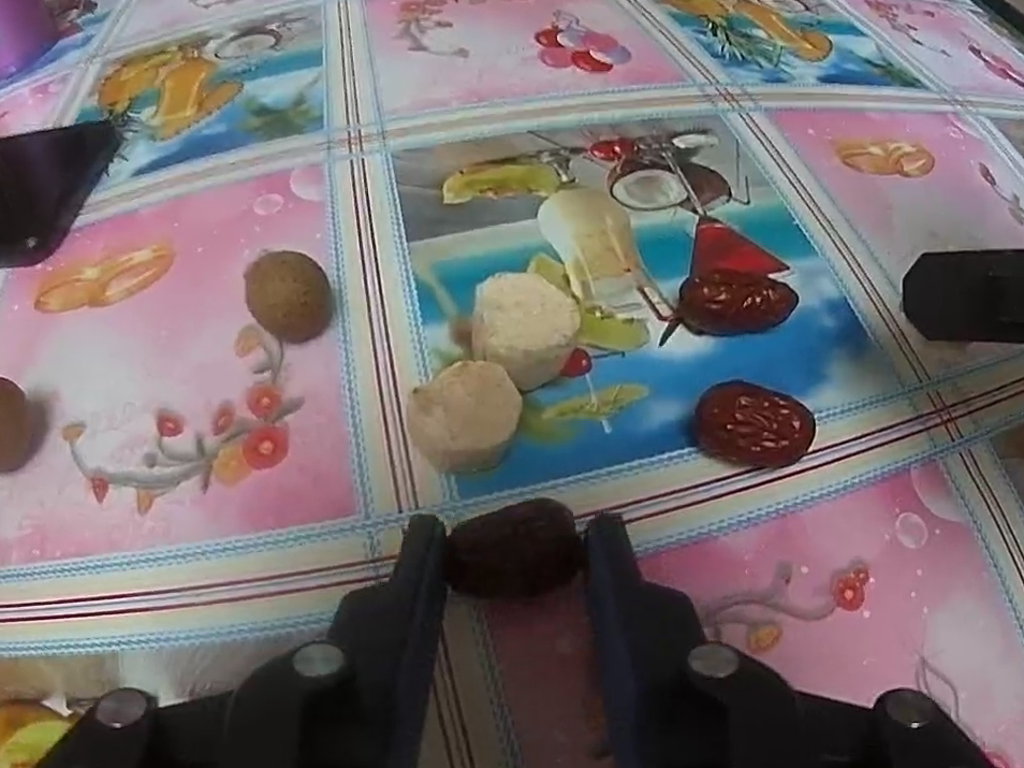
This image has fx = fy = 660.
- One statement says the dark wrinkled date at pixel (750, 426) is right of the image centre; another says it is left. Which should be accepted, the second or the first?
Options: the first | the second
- the first
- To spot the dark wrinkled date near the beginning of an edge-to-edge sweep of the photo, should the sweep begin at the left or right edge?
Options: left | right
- right
